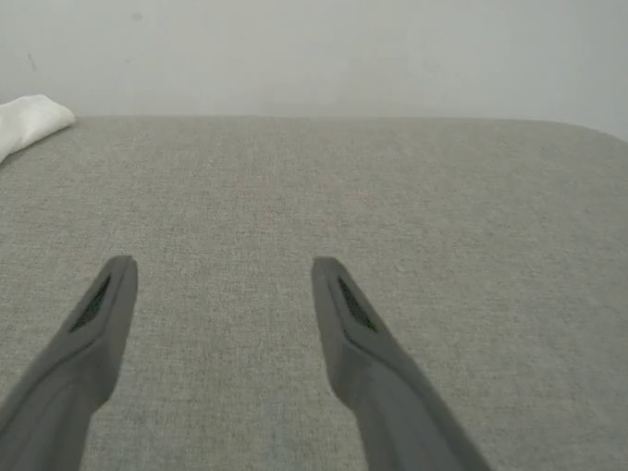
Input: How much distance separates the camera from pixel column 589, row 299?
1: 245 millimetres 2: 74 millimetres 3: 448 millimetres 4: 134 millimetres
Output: 1
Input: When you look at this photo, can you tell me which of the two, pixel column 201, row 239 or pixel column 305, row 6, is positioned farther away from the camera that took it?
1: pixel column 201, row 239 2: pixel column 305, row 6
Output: 2
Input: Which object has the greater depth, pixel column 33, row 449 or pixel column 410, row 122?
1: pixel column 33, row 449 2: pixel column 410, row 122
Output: 2
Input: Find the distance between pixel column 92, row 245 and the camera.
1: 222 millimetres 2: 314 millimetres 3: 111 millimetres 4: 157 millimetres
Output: 1
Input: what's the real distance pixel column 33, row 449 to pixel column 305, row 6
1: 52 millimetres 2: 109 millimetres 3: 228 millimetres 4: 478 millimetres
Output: 4
